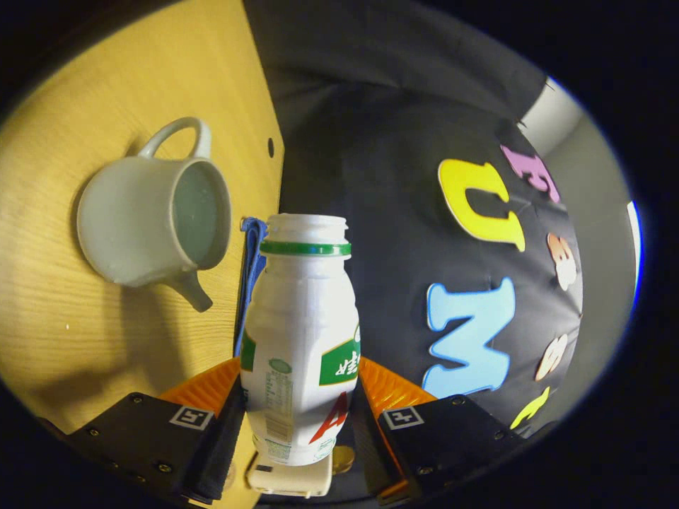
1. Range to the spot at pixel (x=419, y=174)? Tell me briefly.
Close to 580mm.
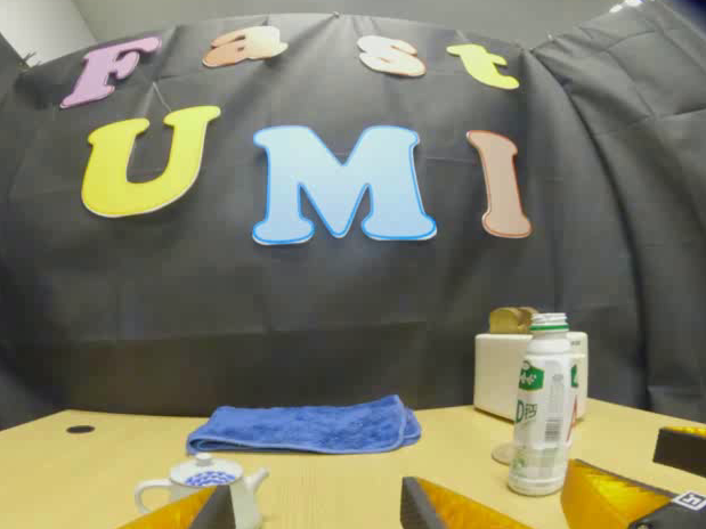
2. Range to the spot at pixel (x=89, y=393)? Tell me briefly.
Close to 613mm.
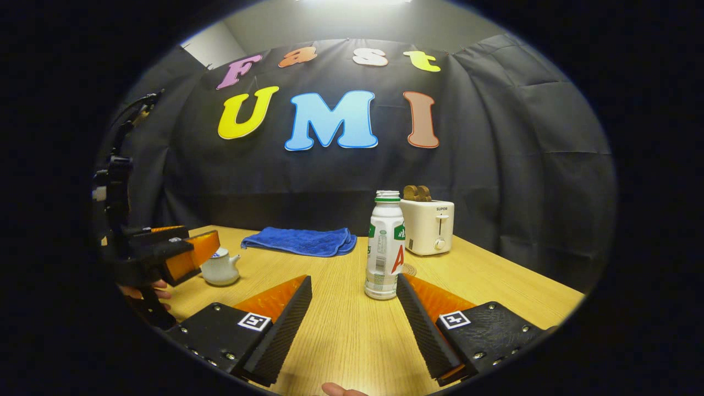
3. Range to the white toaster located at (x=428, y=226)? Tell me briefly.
Close to 418mm.
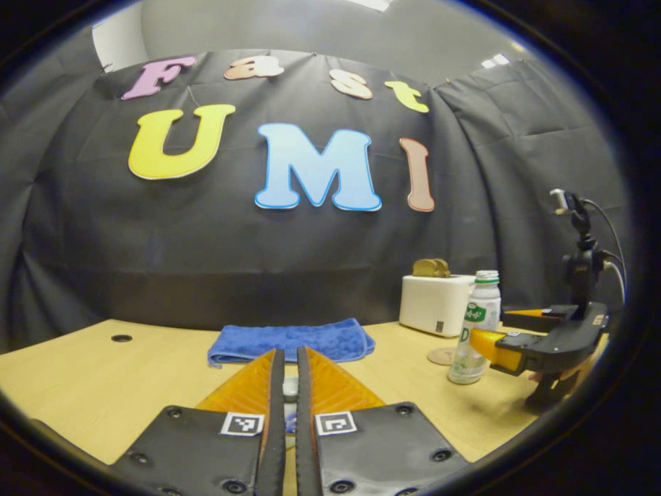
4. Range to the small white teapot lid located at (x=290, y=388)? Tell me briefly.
Close to 80mm.
